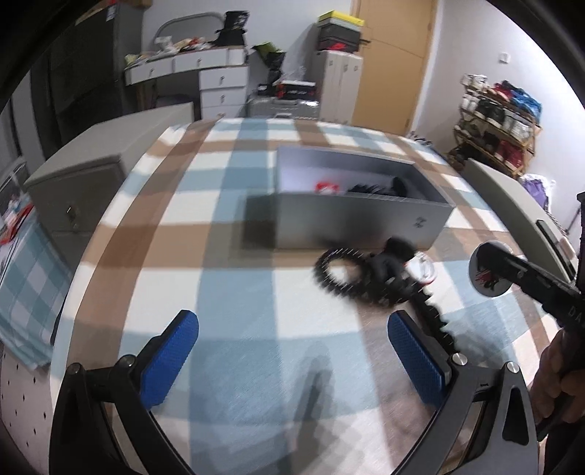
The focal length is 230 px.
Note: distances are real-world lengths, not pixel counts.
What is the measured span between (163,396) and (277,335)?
0.100 m

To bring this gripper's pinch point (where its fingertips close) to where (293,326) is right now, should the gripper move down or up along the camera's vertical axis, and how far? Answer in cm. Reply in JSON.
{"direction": "down", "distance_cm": 2.1}

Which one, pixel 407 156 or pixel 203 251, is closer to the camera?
pixel 203 251

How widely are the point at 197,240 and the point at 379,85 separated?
7.799 feet

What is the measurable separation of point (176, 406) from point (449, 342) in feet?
0.678

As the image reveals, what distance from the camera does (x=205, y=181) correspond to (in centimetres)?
28.0

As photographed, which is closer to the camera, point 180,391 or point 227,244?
point 180,391

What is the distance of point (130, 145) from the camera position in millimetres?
277

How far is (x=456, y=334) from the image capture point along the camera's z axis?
15.9cm

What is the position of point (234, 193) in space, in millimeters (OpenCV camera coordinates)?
(-71, -70, 265)

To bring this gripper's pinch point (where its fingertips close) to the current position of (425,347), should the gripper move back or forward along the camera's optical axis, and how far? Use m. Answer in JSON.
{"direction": "back", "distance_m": 0.058}

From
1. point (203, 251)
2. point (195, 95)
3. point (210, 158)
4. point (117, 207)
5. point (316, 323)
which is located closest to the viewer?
point (316, 323)

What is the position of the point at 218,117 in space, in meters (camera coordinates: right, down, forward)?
(-0.557, -0.998, 1.415)

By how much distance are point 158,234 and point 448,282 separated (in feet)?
1.030

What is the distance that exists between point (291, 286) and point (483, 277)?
6.11 inches

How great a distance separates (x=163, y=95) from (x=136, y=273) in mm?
2093

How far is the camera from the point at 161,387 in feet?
0.206

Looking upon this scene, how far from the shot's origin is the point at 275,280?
18.6cm

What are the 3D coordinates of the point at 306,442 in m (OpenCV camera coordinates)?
(0.008, 0.120, 0.102)

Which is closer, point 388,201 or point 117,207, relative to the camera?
point 388,201

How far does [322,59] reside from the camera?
3.929 feet

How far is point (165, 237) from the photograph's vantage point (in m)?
0.205

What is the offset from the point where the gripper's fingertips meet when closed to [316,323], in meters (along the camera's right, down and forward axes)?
(0.018, 0.021, 0.032)

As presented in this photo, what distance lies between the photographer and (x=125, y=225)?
211mm

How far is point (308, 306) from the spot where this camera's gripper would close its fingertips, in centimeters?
4.4

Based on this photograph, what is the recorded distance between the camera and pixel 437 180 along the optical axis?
37.8 centimetres

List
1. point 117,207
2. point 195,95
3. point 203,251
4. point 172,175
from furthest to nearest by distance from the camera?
1. point 195,95
2. point 172,175
3. point 117,207
4. point 203,251
